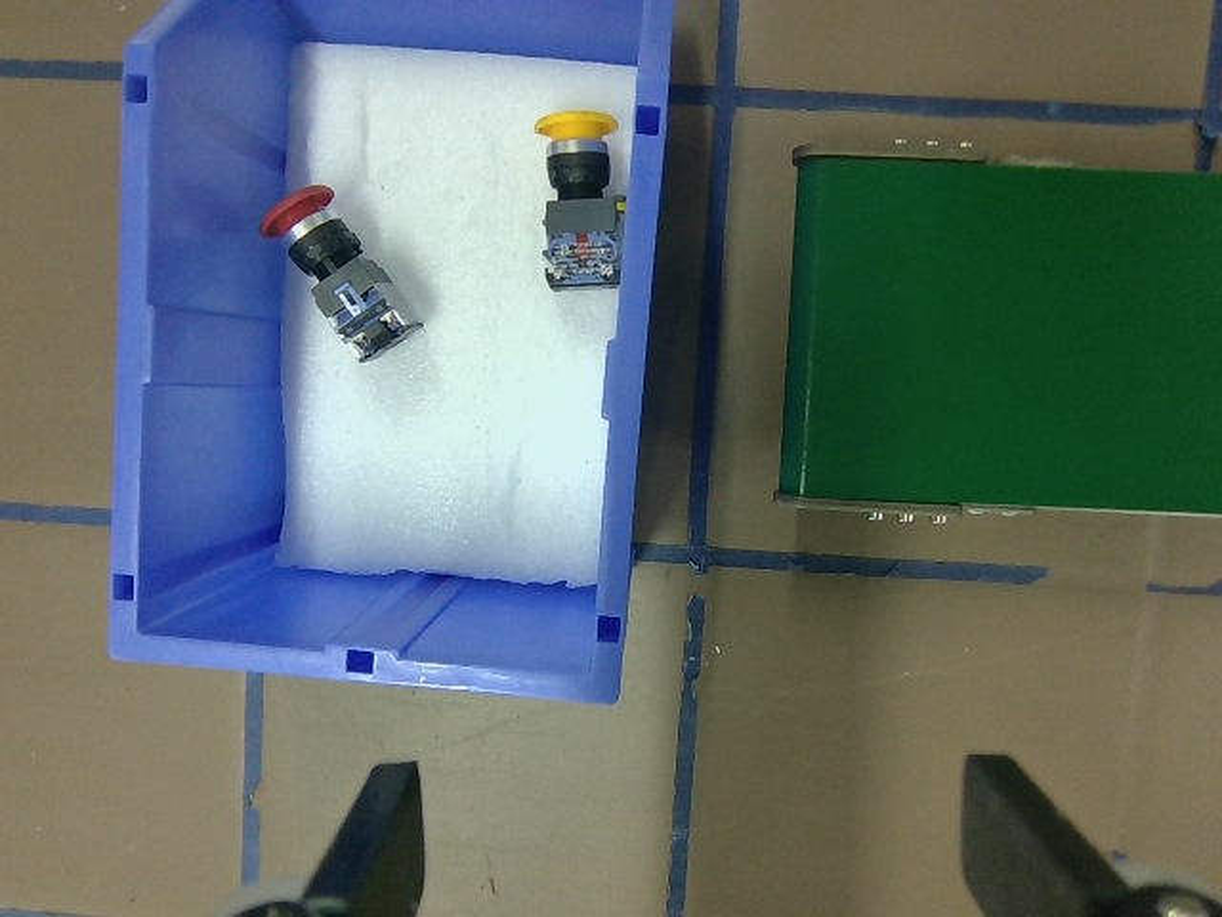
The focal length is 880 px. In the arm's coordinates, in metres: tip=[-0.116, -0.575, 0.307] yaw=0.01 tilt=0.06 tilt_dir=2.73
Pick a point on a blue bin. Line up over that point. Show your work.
Blue bin: at (201, 597)
Going straight down, the gripper lands at: (670, 521)
Error right in the image: about -0.204 m
Error up in the image: about -0.018 m
Image right, in the arm's axes = (cos(yaw), sin(yaw)) = (cos(0.01), sin(0.01)) = (1.000, 0.010)
Image up, in the arm's axes = (-sin(yaw), cos(yaw)) = (-0.010, 1.000)
Move = error right * image right + error up * image up = -0.204 * (1.000, 0.010) + (-0.018) * (-0.010, 1.000) = (-0.204, -0.020) m
New position = tip + move = (-0.116, -0.575) + (-0.204, -0.020) = (-0.320, -0.595) m
Distance to move = sqrt((-0.204)^2 + (-0.020)^2) = 0.205 m
Lined up before moving (within 0.02 m)? 0.205 >= 0.02, so no
